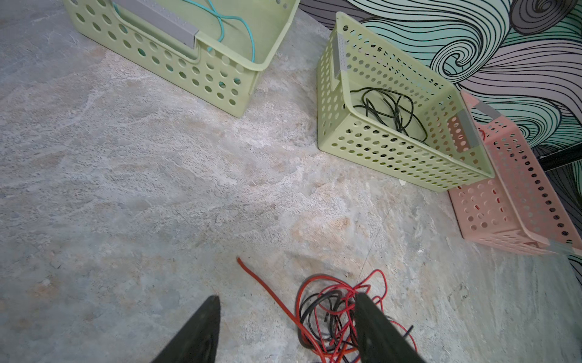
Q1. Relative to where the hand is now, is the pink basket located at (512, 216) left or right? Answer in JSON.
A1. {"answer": "right"}

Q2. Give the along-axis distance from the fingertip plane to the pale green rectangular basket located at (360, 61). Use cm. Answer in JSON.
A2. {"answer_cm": 37.8}

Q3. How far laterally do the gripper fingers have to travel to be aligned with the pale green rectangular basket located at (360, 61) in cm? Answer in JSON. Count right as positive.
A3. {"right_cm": 13.9}

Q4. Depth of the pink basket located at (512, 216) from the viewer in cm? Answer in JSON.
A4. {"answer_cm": 30.8}

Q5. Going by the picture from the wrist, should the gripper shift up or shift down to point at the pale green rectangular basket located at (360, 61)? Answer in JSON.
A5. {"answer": "up"}

